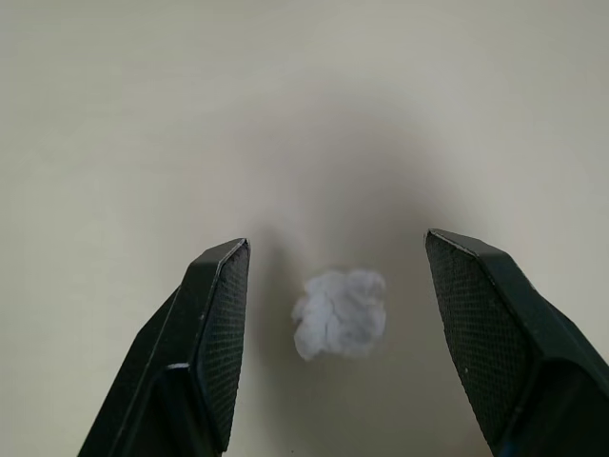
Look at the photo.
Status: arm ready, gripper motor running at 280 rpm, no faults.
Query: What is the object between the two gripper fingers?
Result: A small crumpled white wad
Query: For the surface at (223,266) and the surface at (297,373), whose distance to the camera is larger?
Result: The surface at (297,373).
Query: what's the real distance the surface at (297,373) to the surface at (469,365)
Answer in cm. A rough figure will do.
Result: 5 centimetres.
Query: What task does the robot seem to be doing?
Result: Picking up a small object
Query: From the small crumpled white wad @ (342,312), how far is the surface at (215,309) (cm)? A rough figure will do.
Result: 6 centimetres.
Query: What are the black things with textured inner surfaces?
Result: Gripper fingers
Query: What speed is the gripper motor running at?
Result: 280 rpm
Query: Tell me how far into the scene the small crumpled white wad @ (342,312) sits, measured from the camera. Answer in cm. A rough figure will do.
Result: 12 centimetres.
